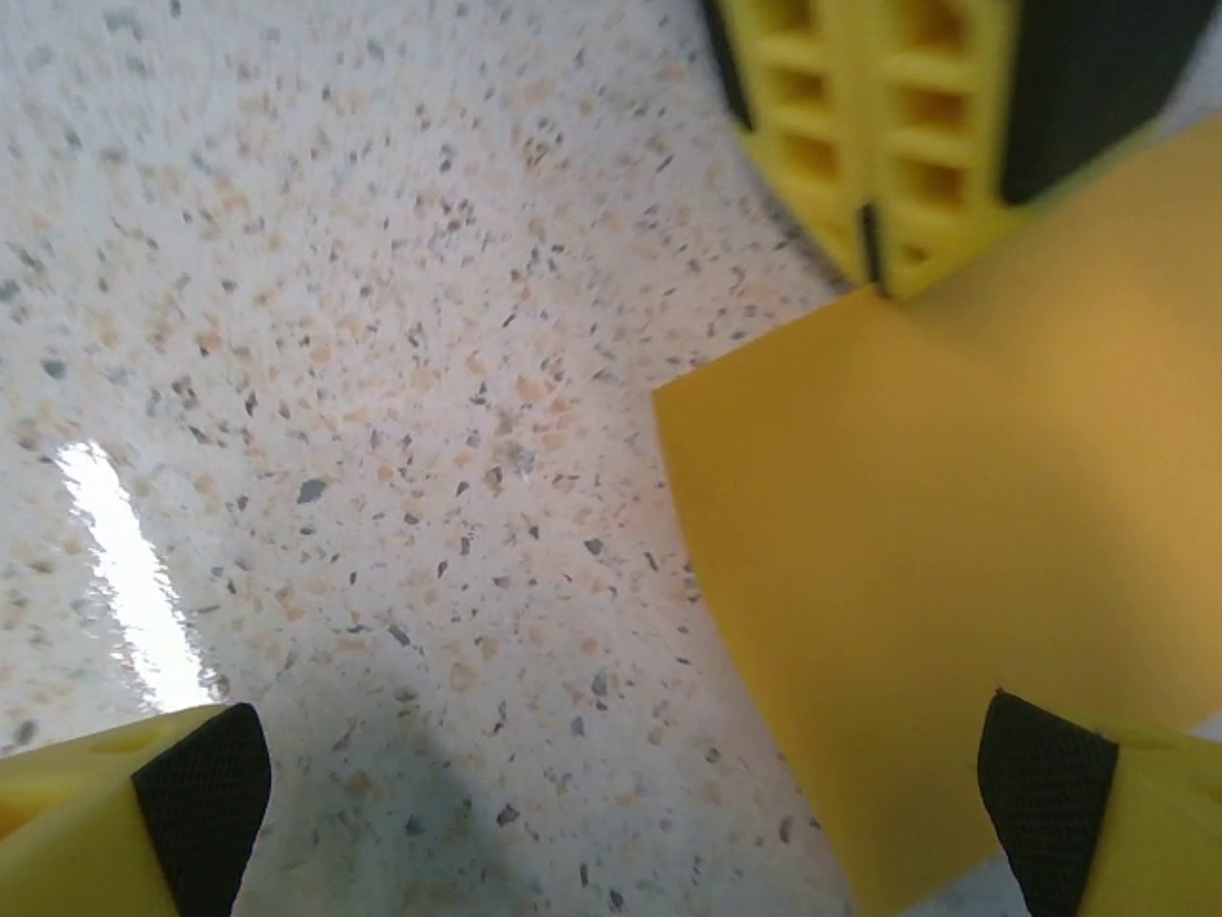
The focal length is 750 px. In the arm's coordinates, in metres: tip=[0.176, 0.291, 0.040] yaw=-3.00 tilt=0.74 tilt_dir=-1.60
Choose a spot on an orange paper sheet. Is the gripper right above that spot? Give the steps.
Orange paper sheet: pixel (948, 497)
Spot straight below the gripper: (594, 727)
Offset right in the picture ~ 0.065 m
Offset up in the picture ~ 0.039 m
Picture right, in the arm's axes = (cos(yaw), sin(yaw)) = (cos(-3.00), sin(-3.00)) = (-0.990, -0.141)
Picture up, in the arm's axes = (-sin(yaw), cos(yaw)) = (0.141, -0.990)
Move = offset right * picture right + offset up * picture up = 0.065 * (-0.990, -0.141) + 0.039 * (0.141, -0.990) = (-0.059, -0.048) m
Target = tip + move = (0.176, 0.291) + (-0.059, -0.048) = (0.117, 0.243) m
Distance to move = sqrt((-0.059)**2 + (-0.048)**2) = 0.076 m
Lined up (within 0.02 m)? 0.076 >= 0.02, so no
